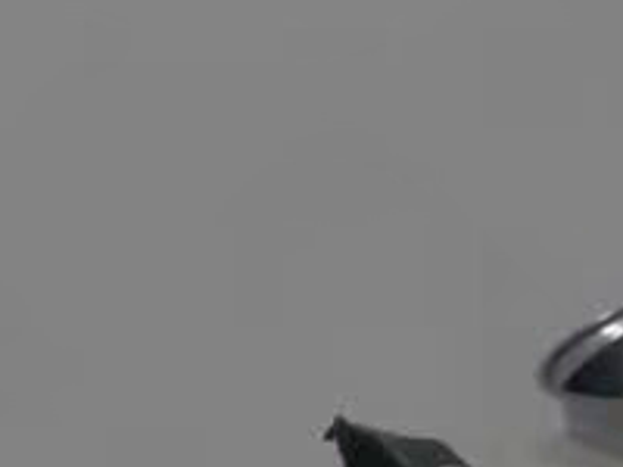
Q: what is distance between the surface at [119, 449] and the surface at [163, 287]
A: Around 106 mm.
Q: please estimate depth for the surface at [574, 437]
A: Estimated at 381 mm.
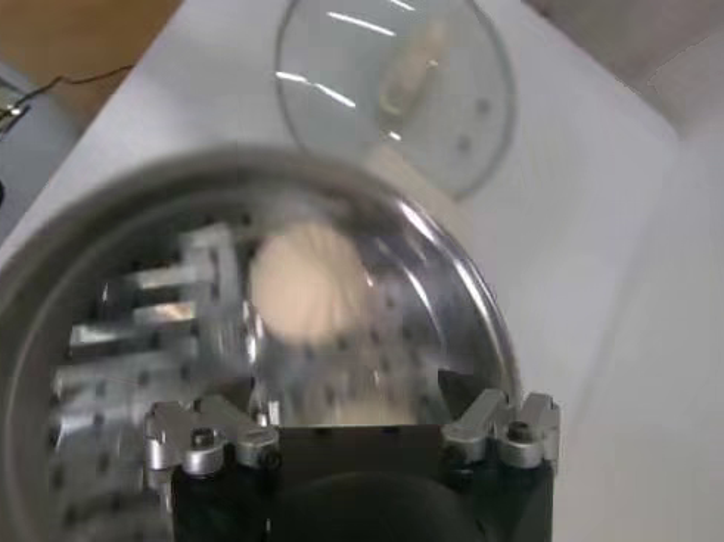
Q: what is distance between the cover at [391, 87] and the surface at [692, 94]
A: Around 425 mm.
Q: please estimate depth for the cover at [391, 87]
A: Estimated at 516 mm.
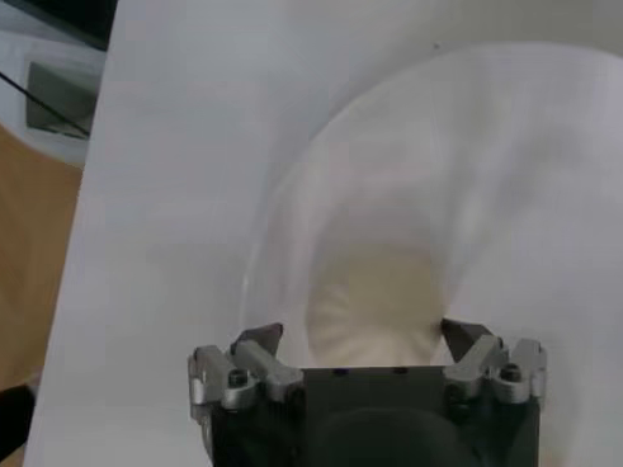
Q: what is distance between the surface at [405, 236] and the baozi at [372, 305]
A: Around 45 mm.
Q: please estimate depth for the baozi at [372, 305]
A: Estimated at 245 mm.
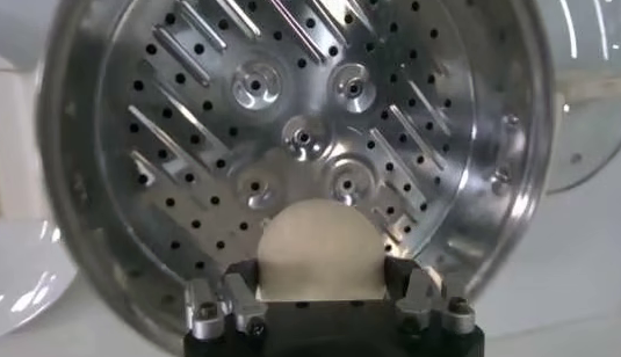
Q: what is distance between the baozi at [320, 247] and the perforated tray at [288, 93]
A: Around 115 mm.
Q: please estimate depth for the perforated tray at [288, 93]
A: Estimated at 277 mm.
